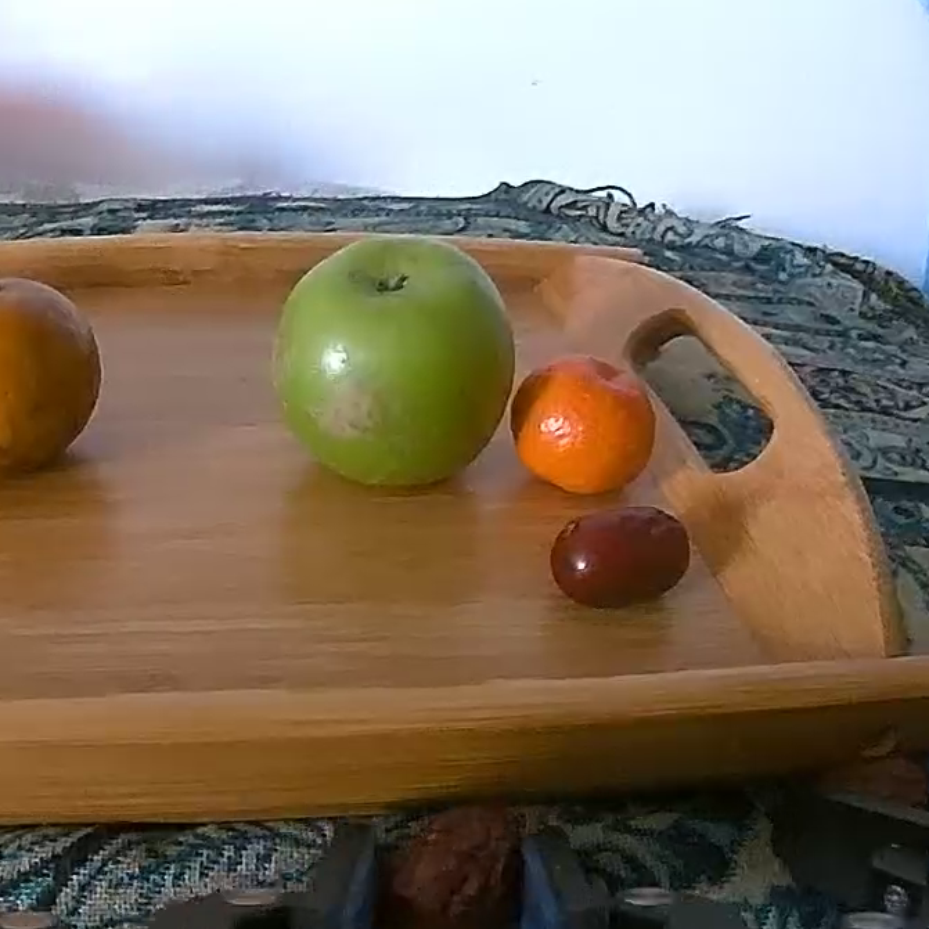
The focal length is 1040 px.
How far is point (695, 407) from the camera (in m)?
0.333
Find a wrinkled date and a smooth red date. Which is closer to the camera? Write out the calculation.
Wrinkled date: pixel (454, 888), depth ≈ 14.3 cm
Smooth red date: pixel (620, 558), depth ≈ 21.6 cm
Comparison: 14.3 < 21.6
Closer to the camera: wrinkled date
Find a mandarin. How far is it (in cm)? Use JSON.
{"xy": [582, 427], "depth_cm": 24.5}
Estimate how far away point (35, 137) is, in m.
0.568
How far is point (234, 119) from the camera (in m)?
0.587
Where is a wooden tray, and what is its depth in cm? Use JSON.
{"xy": [184, 749], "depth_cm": 15.8}
